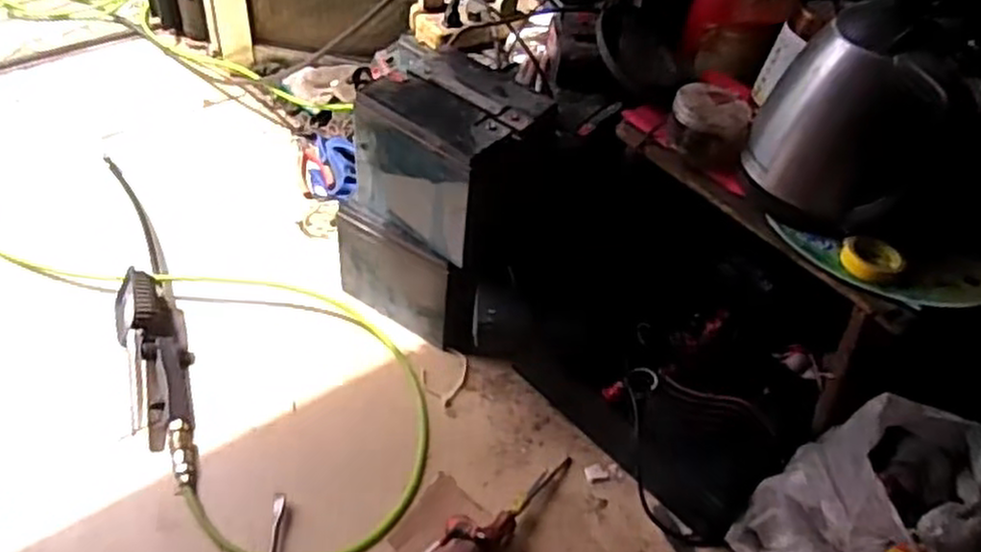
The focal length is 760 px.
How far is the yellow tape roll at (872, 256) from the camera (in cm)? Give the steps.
Endpoints: (839, 249), (904, 269)
Real size ≈ 6.8 cm
Apparent size = √((904 - 839)² + (269 - 249)²) = 68 px
Distance = focal length · real size / apparent size = 760 · 6.8 / 68 = 76.0 cm
